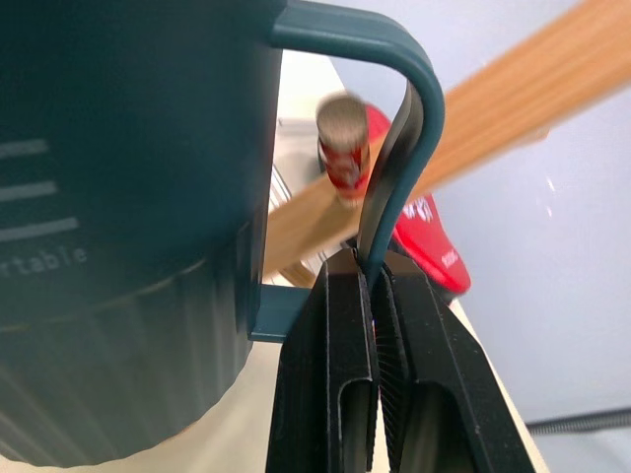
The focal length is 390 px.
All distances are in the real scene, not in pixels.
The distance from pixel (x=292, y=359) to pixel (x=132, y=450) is 0.071m.
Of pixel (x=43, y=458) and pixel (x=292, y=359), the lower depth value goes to pixel (x=292, y=359).
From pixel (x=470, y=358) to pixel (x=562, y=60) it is 0.093m.
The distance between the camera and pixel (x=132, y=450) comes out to 0.103m.
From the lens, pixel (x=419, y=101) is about 0.064m away.
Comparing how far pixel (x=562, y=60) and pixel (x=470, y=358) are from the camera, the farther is pixel (x=562, y=60).
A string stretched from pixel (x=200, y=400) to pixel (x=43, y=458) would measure 0.037m.
